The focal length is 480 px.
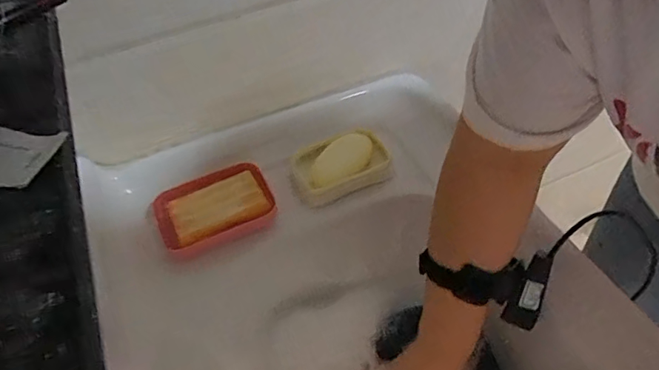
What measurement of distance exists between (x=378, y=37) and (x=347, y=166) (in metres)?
0.181

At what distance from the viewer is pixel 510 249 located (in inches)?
17.06

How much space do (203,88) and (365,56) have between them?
8.42 inches

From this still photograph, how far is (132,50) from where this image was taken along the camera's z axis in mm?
507

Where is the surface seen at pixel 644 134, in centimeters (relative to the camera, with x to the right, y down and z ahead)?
(18.7, -3.0, 28.5)

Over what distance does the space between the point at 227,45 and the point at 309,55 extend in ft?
0.349

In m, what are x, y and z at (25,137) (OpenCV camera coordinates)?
(-0.128, -0.020, 0.202)

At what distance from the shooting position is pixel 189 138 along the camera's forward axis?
0.603 metres

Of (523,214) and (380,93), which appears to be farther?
(380,93)

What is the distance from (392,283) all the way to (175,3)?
1.248ft

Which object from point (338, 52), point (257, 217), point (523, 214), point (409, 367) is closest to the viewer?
point (523, 214)

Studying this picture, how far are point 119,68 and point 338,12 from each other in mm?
259

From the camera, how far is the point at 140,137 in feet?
1.880

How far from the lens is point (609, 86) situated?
0.288m

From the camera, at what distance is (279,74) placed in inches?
23.80

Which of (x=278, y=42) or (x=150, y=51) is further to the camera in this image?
(x=278, y=42)

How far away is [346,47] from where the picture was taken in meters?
0.615

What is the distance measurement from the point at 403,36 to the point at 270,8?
19.2 centimetres

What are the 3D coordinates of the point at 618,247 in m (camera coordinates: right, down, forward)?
(0.346, 0.075, 0.574)

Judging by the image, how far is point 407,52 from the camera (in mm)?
657

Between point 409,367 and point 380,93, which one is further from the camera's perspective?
point 380,93

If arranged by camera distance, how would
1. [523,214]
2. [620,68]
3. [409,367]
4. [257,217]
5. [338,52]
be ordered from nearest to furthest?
[620,68] → [523,214] → [409,367] → [257,217] → [338,52]

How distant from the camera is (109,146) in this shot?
56.3cm
